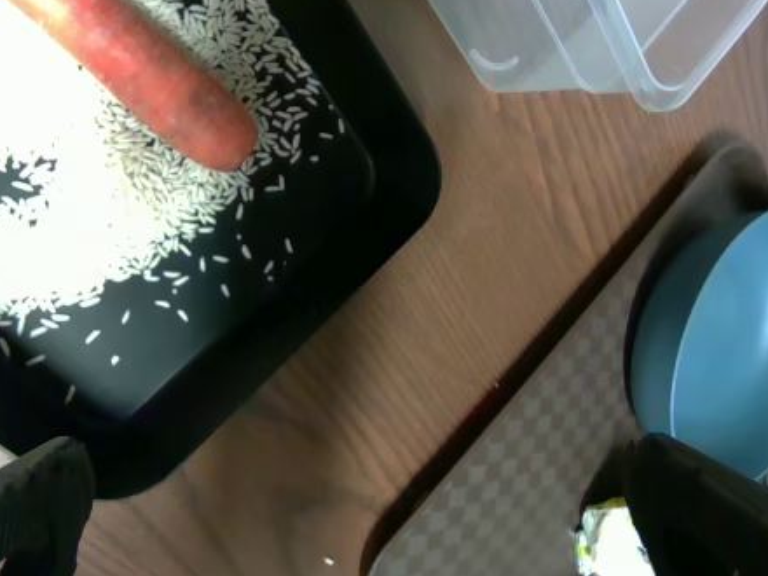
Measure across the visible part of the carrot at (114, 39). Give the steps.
Actual size ≈ 2.7 cm
Edge pixels: (88, 69), (141, 10)
Size in pixels = √((141 - 88)² + (69 - 10)²) = 79 px
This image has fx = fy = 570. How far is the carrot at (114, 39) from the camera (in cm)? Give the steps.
Distance = focal length × actual size / size in pixels = 570 × 2.7 / 79 = 19.5 cm
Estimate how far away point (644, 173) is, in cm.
36.4
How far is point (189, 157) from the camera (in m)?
0.208
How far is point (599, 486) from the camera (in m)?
0.393
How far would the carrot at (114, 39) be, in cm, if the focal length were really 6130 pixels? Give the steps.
Distance = focal length × actual size / size in pixels = 6130 × 2.7 / 79 = 209.5 cm
